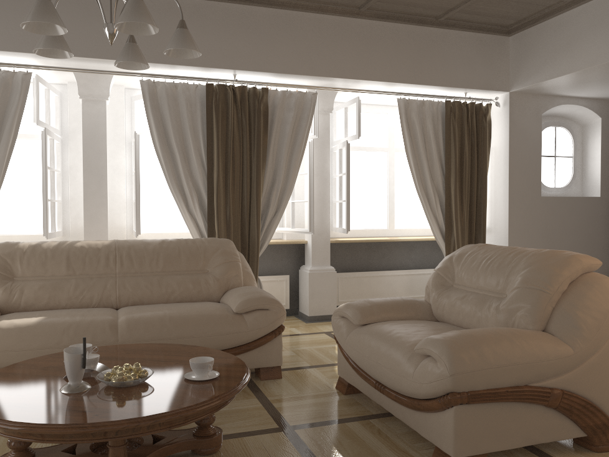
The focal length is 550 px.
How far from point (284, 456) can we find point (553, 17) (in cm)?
454

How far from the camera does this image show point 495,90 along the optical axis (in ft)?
18.2

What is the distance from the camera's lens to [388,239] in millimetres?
5934

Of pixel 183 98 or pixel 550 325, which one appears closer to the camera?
pixel 550 325

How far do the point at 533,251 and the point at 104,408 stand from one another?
2184 millimetres

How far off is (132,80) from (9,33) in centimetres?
114

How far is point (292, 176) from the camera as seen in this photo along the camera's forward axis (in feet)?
16.6

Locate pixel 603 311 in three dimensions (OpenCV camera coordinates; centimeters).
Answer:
(137, 38, 254)

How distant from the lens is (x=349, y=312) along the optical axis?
3.24 metres

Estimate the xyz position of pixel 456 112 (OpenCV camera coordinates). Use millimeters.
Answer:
(1520, -1157, 5519)

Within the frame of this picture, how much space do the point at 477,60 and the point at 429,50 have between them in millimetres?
540

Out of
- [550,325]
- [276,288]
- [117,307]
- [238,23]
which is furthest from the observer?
[276,288]

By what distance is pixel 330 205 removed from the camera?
20.0 ft

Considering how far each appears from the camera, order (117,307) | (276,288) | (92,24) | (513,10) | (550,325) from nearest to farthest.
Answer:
1. (550,325)
2. (117,307)
3. (92,24)
4. (513,10)
5. (276,288)

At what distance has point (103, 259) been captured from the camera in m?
3.84

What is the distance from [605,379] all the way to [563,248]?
365 cm

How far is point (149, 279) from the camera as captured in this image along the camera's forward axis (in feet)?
12.7

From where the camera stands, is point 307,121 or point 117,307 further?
point 307,121

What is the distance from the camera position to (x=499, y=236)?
578 centimetres

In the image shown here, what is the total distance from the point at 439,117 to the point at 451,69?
1.55ft

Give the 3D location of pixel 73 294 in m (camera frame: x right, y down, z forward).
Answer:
(-1.54, 0.44, 3.67)

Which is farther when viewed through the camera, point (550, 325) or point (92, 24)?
point (92, 24)

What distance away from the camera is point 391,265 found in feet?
20.4
